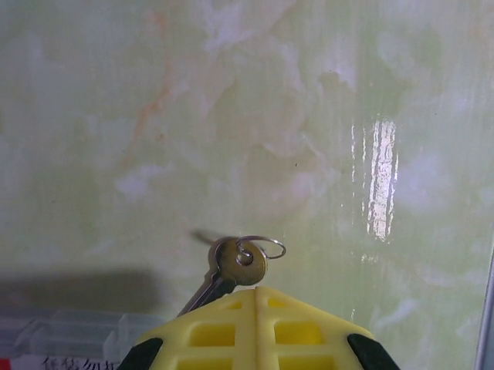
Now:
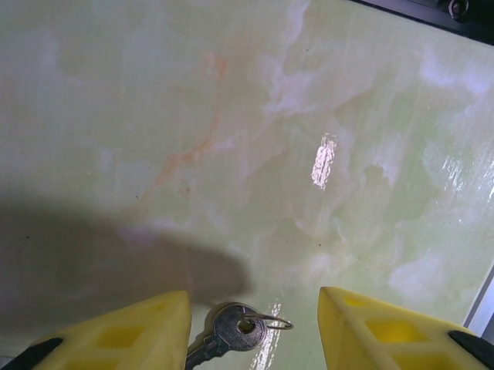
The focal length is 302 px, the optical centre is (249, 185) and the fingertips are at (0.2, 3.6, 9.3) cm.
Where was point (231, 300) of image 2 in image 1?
[226, 235]
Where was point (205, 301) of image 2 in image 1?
[203, 238]
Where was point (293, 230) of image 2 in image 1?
[265, 155]
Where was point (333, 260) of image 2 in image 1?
[315, 179]
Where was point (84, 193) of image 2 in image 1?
[83, 157]
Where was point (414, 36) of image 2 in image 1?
out of view
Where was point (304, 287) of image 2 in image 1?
[292, 214]
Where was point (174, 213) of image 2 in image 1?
[156, 159]
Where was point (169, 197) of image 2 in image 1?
[148, 146]
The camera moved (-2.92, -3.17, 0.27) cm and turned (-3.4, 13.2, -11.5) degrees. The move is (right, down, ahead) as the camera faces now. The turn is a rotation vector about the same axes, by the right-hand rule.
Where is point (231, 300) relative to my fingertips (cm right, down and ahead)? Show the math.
Same point in image 1: (226, 235)
Lens distortion: small
Corrected for the turn = (226, 235) rotated by (3.4, -13.2, 11.5) degrees = (146, 206)
Shift in y = 206 - 300 = -94 px
Pixels from centre = 206 - 185 = 21 px
Depth = (focal length * move down - pixels from centre * move ahead) / shift = (302 * (-3.17) - 21 * 0.27) / (-94) = (-957.34 - 5.67) / (-94) = -963.01 / (-94) = 10.2 cm
Right of the camera = (x - centre x) * depth / focal length = (231 - 249) * 10.2 / 302 = -0.6 cm
Down from the camera = (y - centre y) * depth / focal length = (300 - 185) * 10.2 / 302 = 3.9 cm
Offset = (right, down, depth) - fingertips = (-0.6, 3.9, 10.2) - (0.2, 3.6, 9.3) = (-0.8, 0.3, 0.9) cm
Would closing now pinch that exact spot? maybe
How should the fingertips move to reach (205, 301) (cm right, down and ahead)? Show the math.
Same point in image 1: (203, 238)
Lens distortion: small
Corrected for the turn = (203, 238) rotated by (3.4, -13.2, 11.5) degrees = (120, 205)
Shift in y = 205 - 301 = -96 px
Pixels from centre = 205 - 185 = 20 px
Depth = (focal length * move down - pixels from centre * move ahead) / shift = (302 * (-3.17) - 20 * 0.27) / (-96) = (-957.34 - 5.4) / (-96) = -962.74 / (-96) = 10.0 cm
Right of the camera = (x - centre x) * depth / focal length = (205 - 249) * 10.0 / 302 = -1.5 cm
Down from the camera = (y - centre y) * depth / focal length = (301 - 185) * 10.0 / 302 = 3.8 cm
Offset = (right, down, depth) - fingertips = (-1.5, 3.8, 10.0) - (0.2, 3.6, 9.3) = (-1.7, 0.2, 0.7) cm
Would closing now pinch that exact spot? maybe
